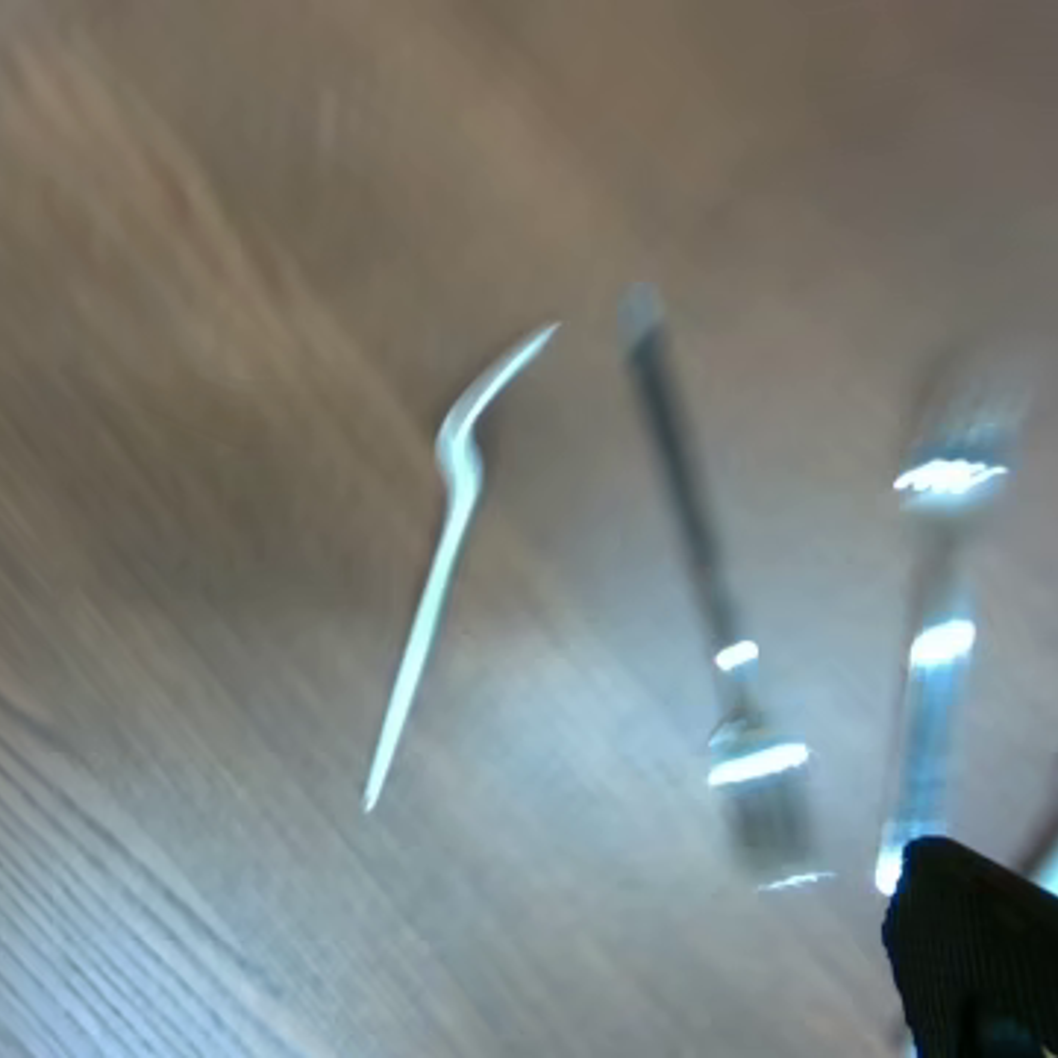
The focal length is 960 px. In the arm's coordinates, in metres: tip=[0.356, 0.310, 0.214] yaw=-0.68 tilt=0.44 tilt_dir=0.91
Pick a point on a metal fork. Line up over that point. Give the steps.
Metal fork: pixel (759, 759)
Going straight down, the gripper lands at: (438, 621)
Offset right in the image ≈ 0.108 m
Offset up in the image ≈ -0.046 m
Image right, in the arm's axes = (cos(yaw), sin(yaw)) = (cos(-0.68), sin(-0.68)) = (0.778, -0.629)
Image up, in the arm's axes = (-sin(yaw), cos(yaw)) = (0.629, 0.778)
Move = offset right * image right + offset up * image up = 0.108 * (0.778, -0.629) + (-0.046) * (0.629, 0.778) = (0.055, -0.104) m
New position = tip + move = (0.356, 0.310) + (0.055, -0.104) = (0.411, 0.206) m
Distance to move = sqrt(0.055^2 + (-0.104)^2) = 0.118 m
Already lined up (within 0.02 m)? 0.118 >= 0.02, so no
